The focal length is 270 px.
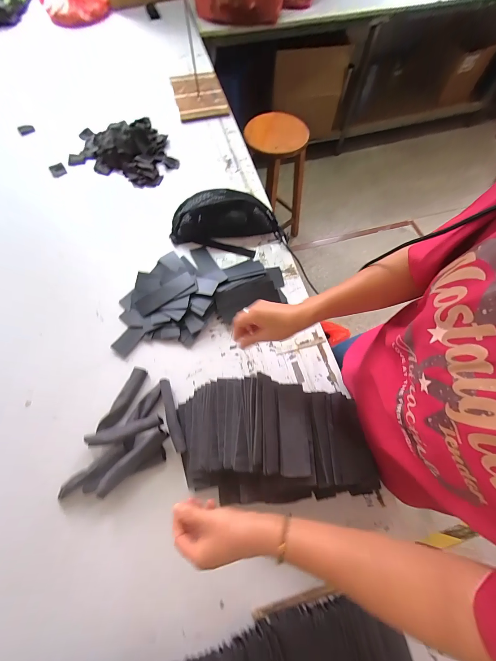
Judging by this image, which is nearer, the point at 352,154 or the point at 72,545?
the point at 72,545

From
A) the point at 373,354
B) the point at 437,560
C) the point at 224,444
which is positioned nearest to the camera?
the point at 437,560

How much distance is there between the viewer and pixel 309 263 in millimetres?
1700

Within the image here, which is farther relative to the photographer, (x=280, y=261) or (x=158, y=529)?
(x=280, y=261)

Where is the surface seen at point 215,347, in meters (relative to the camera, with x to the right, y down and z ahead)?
(-0.077, 0.040, 0.648)

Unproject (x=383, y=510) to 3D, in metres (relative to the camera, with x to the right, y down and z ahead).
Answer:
(0.260, 0.346, 0.525)

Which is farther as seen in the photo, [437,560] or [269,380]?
[269,380]

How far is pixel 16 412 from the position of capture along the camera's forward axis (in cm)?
57.7

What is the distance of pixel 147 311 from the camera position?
0.682 metres

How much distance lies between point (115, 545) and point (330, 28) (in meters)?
2.281

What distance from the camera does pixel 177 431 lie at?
538 millimetres

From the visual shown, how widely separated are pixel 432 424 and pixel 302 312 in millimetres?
236

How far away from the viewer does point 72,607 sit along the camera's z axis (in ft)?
1.532

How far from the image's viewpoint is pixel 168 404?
0.570m

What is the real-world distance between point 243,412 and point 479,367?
354 mm

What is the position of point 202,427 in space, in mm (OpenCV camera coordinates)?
(-85, 184, 519)

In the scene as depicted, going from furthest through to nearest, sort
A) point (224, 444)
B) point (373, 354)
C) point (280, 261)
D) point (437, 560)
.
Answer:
point (280, 261), point (224, 444), point (373, 354), point (437, 560)

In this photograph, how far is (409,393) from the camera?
1.067 feet

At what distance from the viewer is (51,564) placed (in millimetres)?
490

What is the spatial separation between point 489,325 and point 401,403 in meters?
0.146

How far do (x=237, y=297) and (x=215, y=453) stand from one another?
352mm

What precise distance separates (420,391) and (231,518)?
0.923 ft

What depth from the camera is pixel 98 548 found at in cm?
49.8
